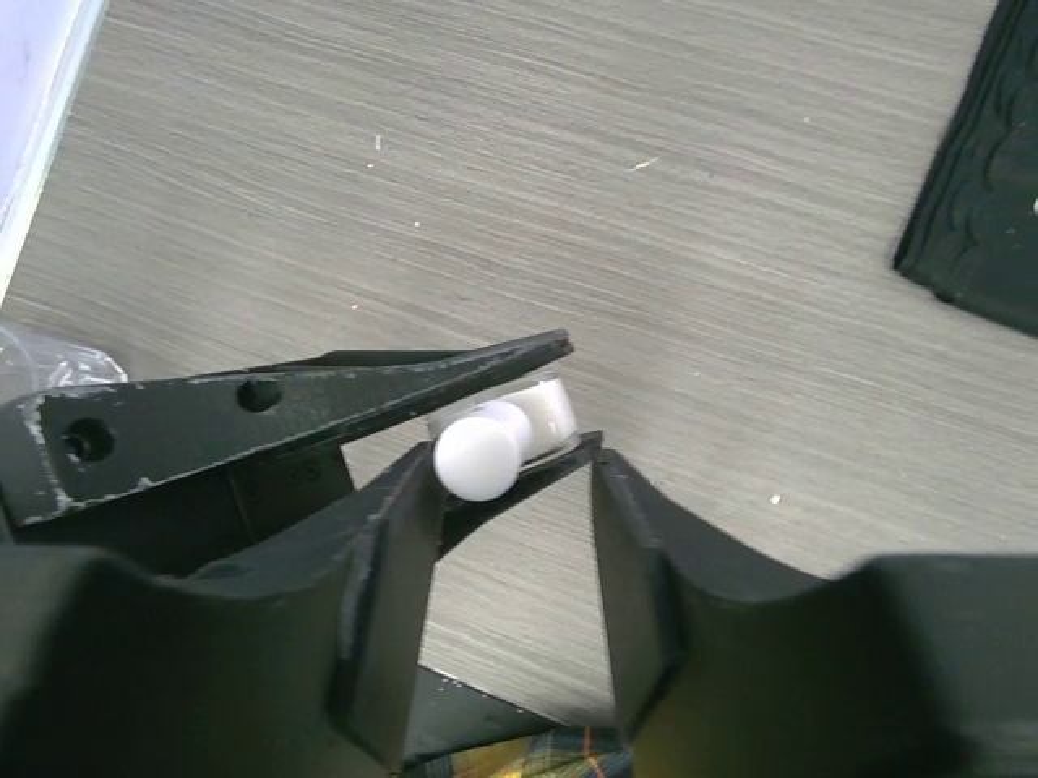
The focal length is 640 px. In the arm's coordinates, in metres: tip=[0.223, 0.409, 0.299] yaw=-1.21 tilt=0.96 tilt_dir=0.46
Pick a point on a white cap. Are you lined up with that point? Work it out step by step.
White cap: pixel (480, 453)
Going straight down, the gripper lands at: (509, 464)
Error right in the image ≈ -0.001 m
Error up in the image ≈ 0.004 m
Image right, in the arm's axes = (cos(yaw), sin(yaw)) = (cos(-1.21), sin(-1.21)) = (0.353, -0.936)
Image up, in the arm's axes = (-sin(yaw), cos(yaw)) = (0.936, 0.353)
Move = error right × image right + error up × image up = -0.001 × (0.353, -0.936) + 0.004 × (0.936, 0.353) = (0.003, 0.002) m
Target = tip + move = (0.223, 0.409) + (0.003, 0.002) = (0.226, 0.411) m
Distance to move = √(0.003² + 0.002²) = 0.004 m
Lined up (within 0.02 m)? 0.004 < 0.02, so yes
